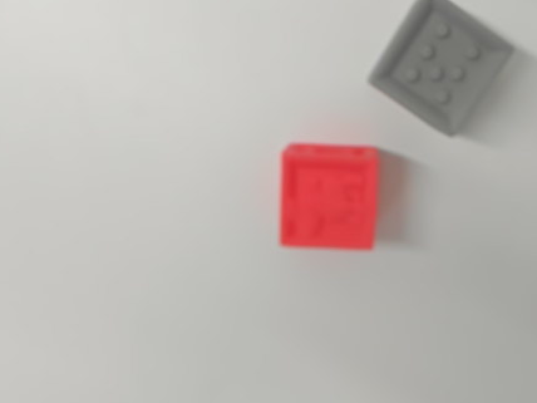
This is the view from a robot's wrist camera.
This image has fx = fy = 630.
Tell me the width of the grey cube located at x=443, y=59 in the real world.
=> 5.6 cm
What is the depth value of the red cube located at x=328, y=211?
=> 35.8 cm
need distance the grey cube located at x=443, y=59 to the red cube located at x=328, y=211
=> 10.2 cm
